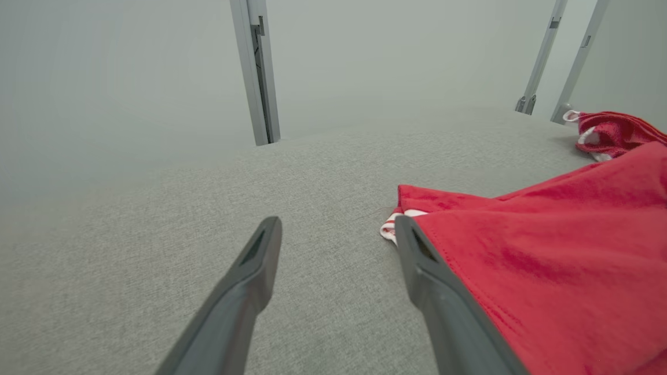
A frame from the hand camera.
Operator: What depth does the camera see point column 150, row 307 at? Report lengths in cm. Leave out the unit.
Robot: 17.0
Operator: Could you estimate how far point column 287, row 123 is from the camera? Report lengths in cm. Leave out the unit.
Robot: 69.8
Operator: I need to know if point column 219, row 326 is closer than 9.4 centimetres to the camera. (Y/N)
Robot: Y
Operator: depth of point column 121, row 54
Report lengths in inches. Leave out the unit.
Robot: 19.2
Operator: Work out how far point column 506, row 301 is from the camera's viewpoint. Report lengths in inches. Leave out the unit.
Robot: 6.0
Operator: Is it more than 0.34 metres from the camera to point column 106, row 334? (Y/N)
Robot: N
